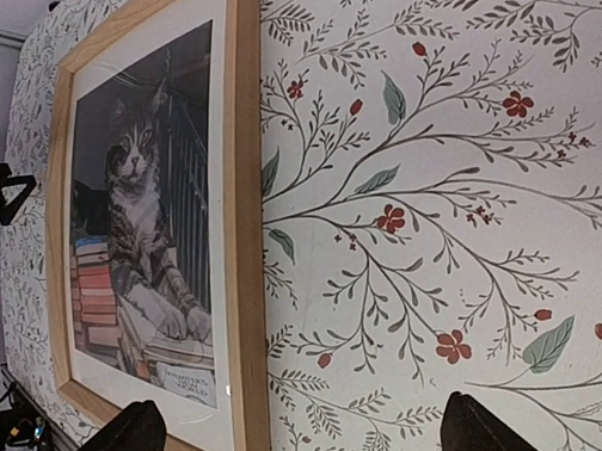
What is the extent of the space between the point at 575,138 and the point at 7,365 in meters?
0.959

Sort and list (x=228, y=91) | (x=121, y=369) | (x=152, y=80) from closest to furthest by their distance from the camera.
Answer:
(x=228, y=91) < (x=152, y=80) < (x=121, y=369)

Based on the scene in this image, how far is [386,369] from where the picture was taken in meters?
0.215

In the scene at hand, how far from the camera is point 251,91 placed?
10.40 inches

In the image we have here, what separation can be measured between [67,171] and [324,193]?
0.365 meters

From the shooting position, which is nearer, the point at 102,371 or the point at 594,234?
the point at 594,234

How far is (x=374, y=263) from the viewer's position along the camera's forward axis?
221mm

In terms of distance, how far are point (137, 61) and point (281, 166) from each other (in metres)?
0.215

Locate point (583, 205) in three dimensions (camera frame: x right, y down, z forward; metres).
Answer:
(0.132, -0.008, 0.159)

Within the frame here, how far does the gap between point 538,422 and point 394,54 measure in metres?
0.214

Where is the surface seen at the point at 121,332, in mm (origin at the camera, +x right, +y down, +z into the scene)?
(-172, 103, 357)

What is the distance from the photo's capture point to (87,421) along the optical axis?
434mm

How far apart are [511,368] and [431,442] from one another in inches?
2.45

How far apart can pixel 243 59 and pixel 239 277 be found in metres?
0.146

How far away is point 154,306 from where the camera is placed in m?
0.324

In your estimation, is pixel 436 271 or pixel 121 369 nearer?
pixel 436 271

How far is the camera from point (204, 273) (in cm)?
28.9

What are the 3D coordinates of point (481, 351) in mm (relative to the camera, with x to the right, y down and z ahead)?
(91, 64, 185)

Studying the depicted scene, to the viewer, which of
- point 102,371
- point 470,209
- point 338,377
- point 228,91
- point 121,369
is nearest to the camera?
point 470,209

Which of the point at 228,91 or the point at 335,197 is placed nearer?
the point at 335,197

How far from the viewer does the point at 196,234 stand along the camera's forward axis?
294mm

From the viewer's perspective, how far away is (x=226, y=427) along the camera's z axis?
0.930ft

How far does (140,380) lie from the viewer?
0.342m
